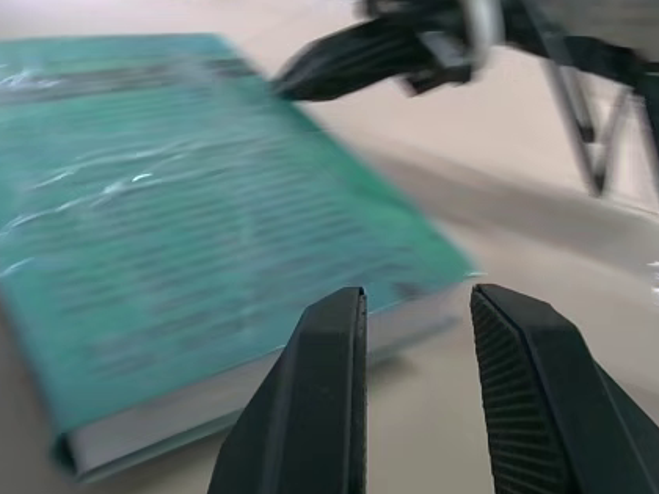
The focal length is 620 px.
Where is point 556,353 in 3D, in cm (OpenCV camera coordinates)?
(2.7, 1.3, 7.2)

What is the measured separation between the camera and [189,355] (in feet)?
0.625

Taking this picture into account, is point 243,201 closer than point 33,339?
No

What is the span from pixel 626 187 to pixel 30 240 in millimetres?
403

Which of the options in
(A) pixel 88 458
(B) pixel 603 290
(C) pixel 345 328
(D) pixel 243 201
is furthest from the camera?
(B) pixel 603 290

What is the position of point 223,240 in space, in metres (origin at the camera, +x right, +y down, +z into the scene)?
(-0.040, -0.002, 0.237)

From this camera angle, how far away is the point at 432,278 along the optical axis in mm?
236

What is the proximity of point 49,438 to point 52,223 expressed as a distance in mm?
74

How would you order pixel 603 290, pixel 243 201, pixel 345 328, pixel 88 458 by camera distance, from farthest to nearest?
pixel 603 290 → pixel 243 201 → pixel 88 458 → pixel 345 328

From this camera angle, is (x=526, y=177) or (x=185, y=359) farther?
(x=526, y=177)

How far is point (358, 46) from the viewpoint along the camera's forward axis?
0.329 metres

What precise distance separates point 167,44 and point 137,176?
13.0 cm

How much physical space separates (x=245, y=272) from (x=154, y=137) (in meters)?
0.096

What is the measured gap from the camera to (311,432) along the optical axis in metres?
0.064

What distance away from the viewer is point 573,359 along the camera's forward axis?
0.072 metres

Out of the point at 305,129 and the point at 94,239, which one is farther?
the point at 305,129

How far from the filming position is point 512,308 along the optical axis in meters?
0.085

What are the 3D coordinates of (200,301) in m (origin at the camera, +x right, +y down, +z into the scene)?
(-0.043, 0.019, 0.209)

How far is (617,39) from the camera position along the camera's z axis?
1.119ft

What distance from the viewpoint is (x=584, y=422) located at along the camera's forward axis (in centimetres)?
6.3

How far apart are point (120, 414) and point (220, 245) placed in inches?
3.16

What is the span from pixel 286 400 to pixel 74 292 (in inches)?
6.02

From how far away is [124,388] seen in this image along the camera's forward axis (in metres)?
0.176
